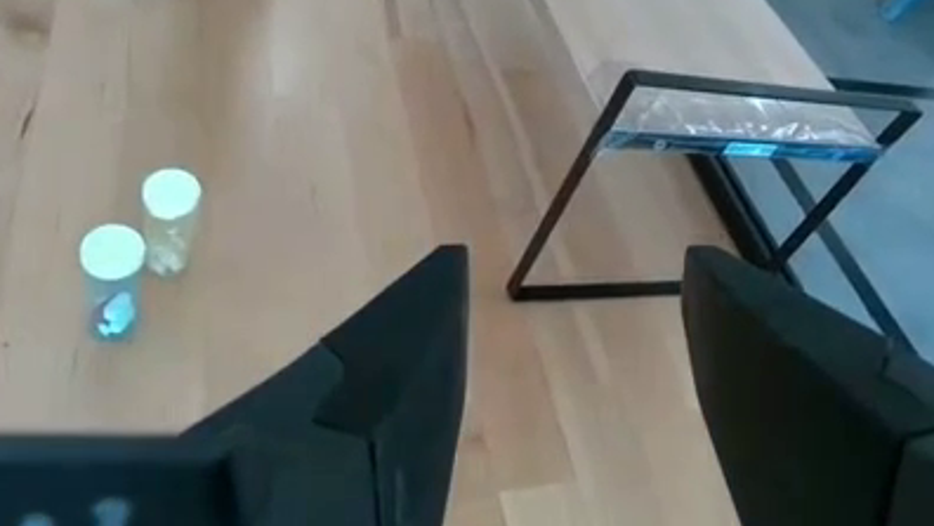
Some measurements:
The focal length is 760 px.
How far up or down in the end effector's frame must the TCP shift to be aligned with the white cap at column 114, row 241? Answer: down 10.1 centimeters
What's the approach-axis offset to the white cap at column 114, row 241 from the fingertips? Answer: approximately 21.5 centimeters
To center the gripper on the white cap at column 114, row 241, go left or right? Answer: left
